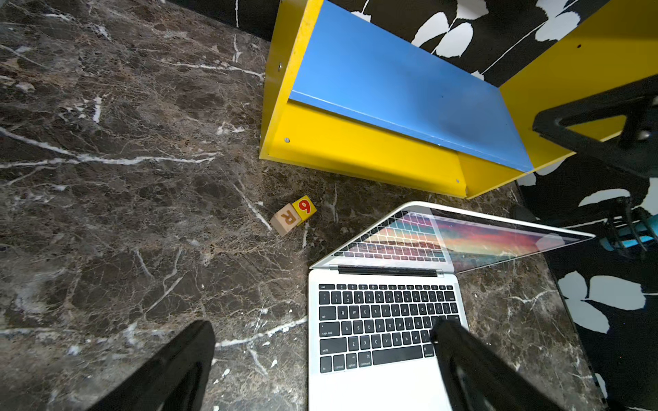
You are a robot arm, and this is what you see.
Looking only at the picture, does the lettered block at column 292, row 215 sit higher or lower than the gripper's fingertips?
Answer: Higher.
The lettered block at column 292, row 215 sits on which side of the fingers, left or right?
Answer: Left.
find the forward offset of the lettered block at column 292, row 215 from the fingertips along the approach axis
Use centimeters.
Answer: 22.1 centimeters.
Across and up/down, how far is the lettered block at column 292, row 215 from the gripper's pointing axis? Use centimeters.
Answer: Left: 4.4 centimeters, then down: 8.0 centimeters.
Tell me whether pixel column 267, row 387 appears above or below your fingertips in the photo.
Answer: Below.
